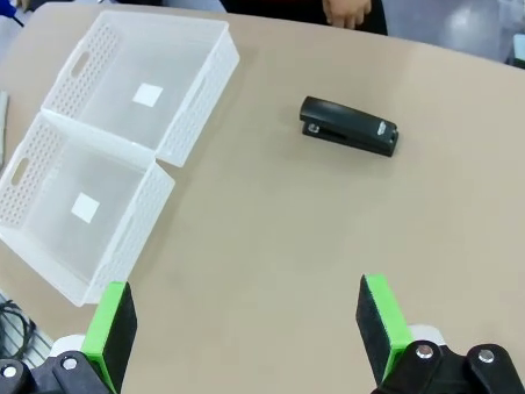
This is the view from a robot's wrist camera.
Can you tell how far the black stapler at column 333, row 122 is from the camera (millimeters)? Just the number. 473
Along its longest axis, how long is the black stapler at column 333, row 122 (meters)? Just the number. 0.118
